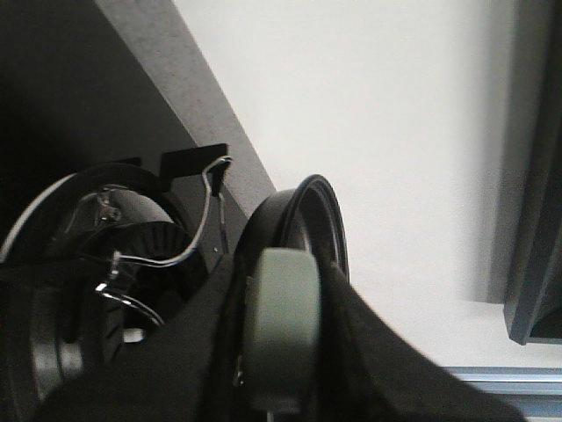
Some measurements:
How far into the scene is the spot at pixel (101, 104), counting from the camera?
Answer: The spot at pixel (101, 104) sits about 27.1 centimeters away.
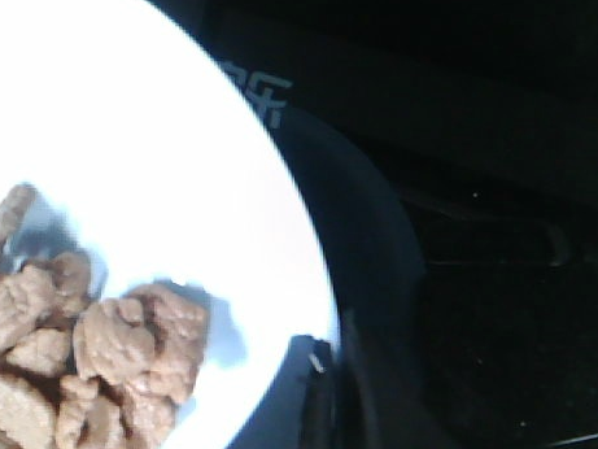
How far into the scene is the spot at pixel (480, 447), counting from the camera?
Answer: The spot at pixel (480, 447) sits about 16.9 centimeters away.
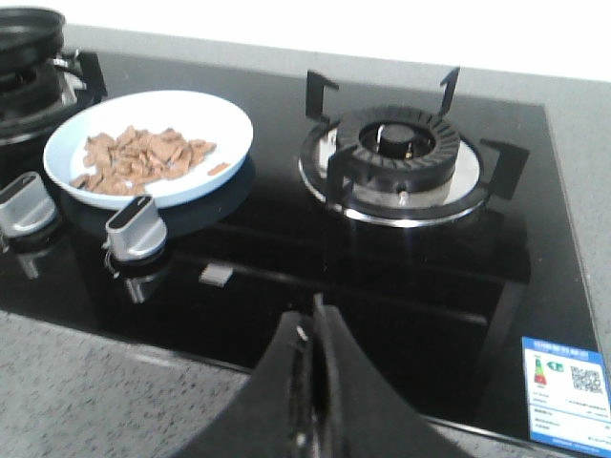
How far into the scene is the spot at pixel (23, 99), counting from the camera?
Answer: The spot at pixel (23, 99) sits about 48.3 centimeters away.
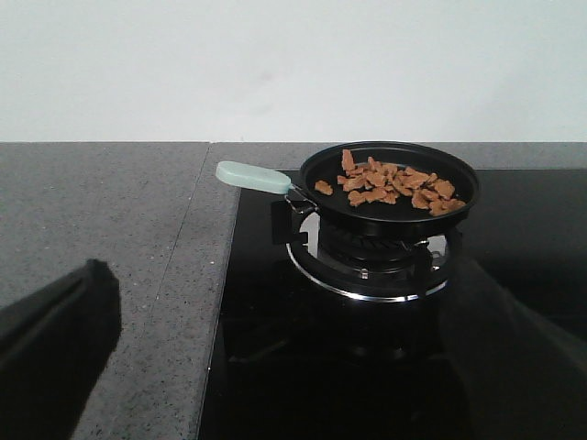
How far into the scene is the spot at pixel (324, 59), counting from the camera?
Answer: The spot at pixel (324, 59) sits about 64.1 centimeters away.
